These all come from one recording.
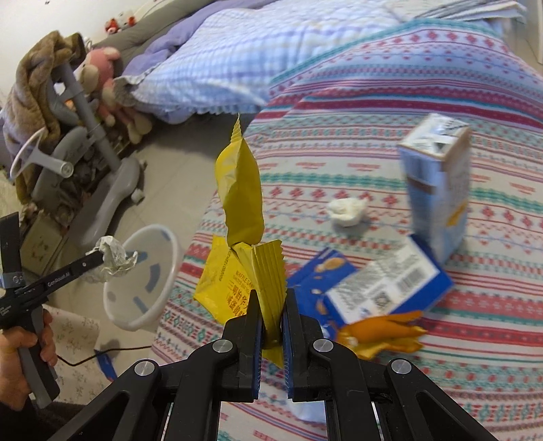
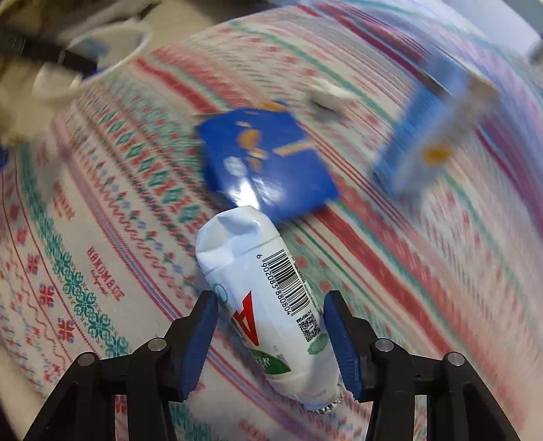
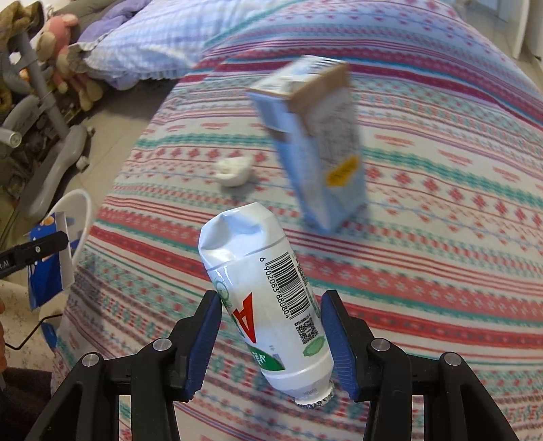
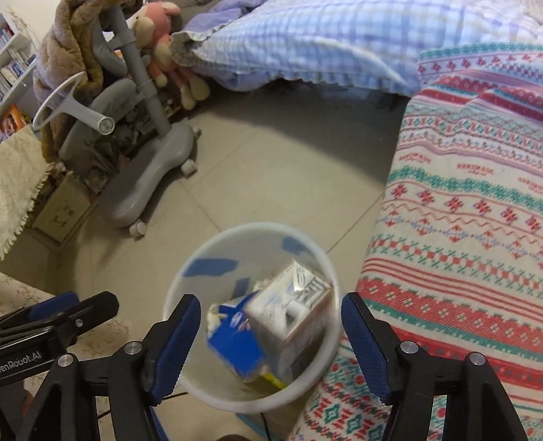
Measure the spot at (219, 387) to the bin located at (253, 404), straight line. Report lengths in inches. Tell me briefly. Approximately 2.8 inches.
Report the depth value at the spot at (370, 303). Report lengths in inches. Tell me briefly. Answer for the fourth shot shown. 5.9 inches.
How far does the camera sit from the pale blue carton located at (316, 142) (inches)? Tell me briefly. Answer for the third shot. Depth: 4.5 inches.
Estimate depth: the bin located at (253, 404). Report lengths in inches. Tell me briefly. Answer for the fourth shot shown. Estimated at 5.4 inches.
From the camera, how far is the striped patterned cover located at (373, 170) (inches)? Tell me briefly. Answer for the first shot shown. I'd say 10.2 inches.
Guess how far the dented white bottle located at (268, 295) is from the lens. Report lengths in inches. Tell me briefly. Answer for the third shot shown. It's 3.6 inches away.
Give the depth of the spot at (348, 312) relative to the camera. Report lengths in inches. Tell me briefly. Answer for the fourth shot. I'd say 3.9 inches.
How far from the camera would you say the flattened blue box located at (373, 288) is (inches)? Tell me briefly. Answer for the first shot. The camera is 6.0 inches from the flattened blue box located at (373, 288).
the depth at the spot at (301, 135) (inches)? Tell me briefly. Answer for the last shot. The spot at (301, 135) sits about 32.7 inches away.
